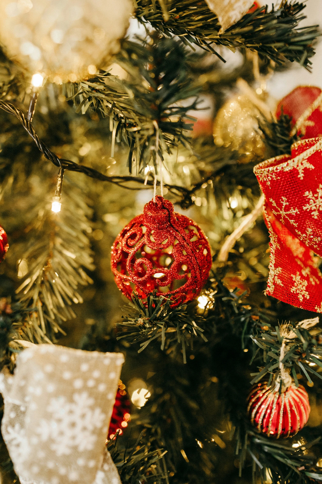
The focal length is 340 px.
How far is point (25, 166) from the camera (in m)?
0.319
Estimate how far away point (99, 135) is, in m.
0.361
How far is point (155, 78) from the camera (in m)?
0.158
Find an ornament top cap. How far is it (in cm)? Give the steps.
Position in the image: (159, 213)
Edge pixels: (155, 229), (162, 196)
Span in the image = √((162 − 155)² + (229 − 196)²) = 34 px
Physical span ≈ 2.0 cm
Depth = focal length × physical span ÷ span in the image = 340 × 2.0 ÷ 34 = 20.0 cm
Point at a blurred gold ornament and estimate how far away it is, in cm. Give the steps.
Position in the image: (239, 128)
Edge pixels: (230, 99), (249, 160)
Span in the image = √((249 − 230)² + (160 − 99)²) = 64 px
Physical span ≈ 6.3 cm
Depth = focal length × physical span ÷ span in the image = 340 × 6.3 ÷ 64 = 33.5 cm
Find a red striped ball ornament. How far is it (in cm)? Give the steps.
Position in the image: (278, 409)
Edge pixels: (248, 405), (309, 414)
Span in the image = √((309 − 248)² + (414 − 405)²) = 62 px
Physical span ≈ 4.2 cm
Depth = focal length × physical span ÷ span in the image = 340 × 4.2 ÷ 62 = 23.0 cm
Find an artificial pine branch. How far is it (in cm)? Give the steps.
Position in the image: (55, 266)
Edge pixels: (40, 341), (71, 186)
Span in the image = √((71 − 40)² + (341 − 186)²) = 158 px
Physical span ≈ 13.9 cm
Depth = focal length × physical span ÷ span in the image = 340 × 13.9 ÷ 158 = 29.9 cm
